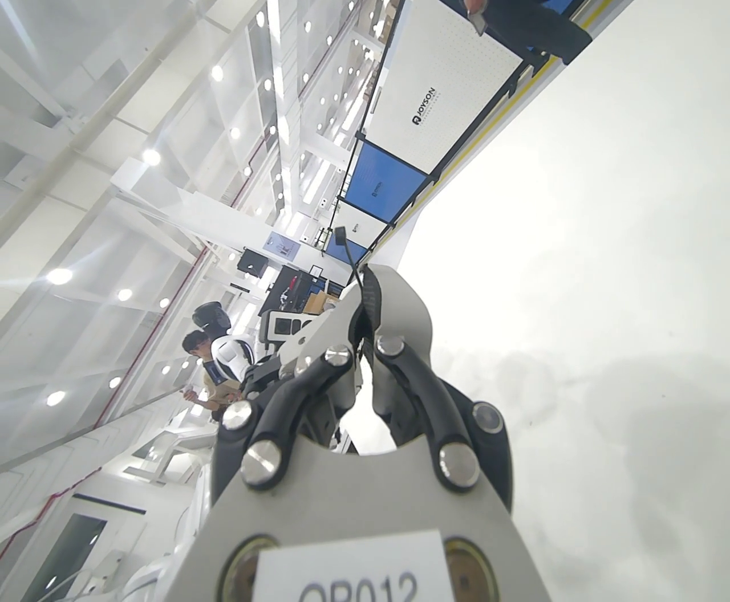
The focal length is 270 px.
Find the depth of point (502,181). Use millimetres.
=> 367 mm
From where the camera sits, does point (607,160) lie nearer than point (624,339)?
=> no
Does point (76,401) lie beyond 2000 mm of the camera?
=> yes
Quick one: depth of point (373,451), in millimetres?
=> 362 mm
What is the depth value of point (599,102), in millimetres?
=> 256 mm
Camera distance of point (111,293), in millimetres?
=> 4550 mm
